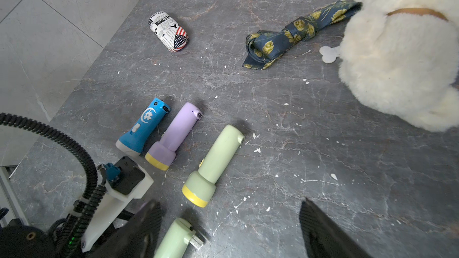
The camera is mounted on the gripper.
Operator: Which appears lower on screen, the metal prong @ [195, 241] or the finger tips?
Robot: the metal prong @ [195, 241]
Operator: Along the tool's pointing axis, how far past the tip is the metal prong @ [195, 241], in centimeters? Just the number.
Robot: 8.0
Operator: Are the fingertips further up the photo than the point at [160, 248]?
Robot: yes
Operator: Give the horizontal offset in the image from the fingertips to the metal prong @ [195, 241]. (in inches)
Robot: left by 2.2
